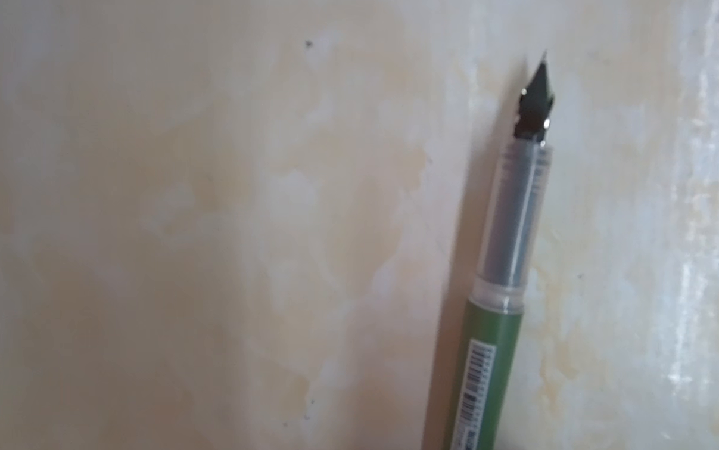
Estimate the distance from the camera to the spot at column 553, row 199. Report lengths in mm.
80 millimetres
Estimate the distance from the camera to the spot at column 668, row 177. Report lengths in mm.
74 millimetres
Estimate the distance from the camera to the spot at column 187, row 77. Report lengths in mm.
96 millimetres
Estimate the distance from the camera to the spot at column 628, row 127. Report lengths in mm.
75 millimetres
